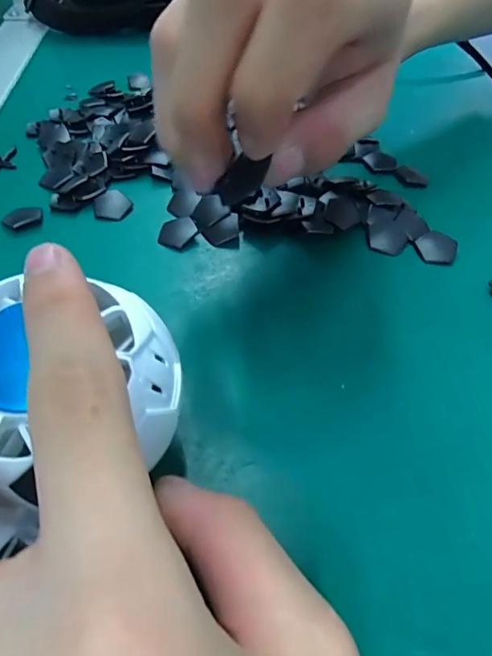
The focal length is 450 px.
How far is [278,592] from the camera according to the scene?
91 mm

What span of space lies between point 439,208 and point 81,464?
10.31 inches

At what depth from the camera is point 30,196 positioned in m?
0.24

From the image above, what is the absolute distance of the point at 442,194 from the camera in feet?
0.89

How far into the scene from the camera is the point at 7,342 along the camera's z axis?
10.6 cm

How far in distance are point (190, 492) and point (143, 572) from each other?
5.0cm

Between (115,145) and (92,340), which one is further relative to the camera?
(115,145)

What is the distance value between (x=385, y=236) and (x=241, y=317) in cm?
8.2

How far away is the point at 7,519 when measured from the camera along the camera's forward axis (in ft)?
0.34

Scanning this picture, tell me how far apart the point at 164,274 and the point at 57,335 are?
0.399ft

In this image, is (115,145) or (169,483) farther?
(115,145)

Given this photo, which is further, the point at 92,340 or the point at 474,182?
the point at 474,182

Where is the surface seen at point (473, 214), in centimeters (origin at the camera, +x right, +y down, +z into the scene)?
(13.6, -6.8, 27.2)

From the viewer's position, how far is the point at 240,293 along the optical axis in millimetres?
203

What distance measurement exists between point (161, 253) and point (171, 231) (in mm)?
14

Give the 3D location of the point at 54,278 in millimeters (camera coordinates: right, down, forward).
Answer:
(-42, -11, 100)

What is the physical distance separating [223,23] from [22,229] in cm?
15.5

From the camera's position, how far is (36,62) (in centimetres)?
33.3

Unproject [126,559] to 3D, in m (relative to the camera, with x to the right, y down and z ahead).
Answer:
(-0.017, 0.034, 0.067)

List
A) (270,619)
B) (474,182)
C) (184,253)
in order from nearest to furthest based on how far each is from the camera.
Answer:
1. (270,619)
2. (184,253)
3. (474,182)

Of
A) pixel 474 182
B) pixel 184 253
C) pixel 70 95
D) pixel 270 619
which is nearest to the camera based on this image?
pixel 270 619

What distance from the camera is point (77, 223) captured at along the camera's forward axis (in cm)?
22.4

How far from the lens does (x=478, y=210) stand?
0.890 ft
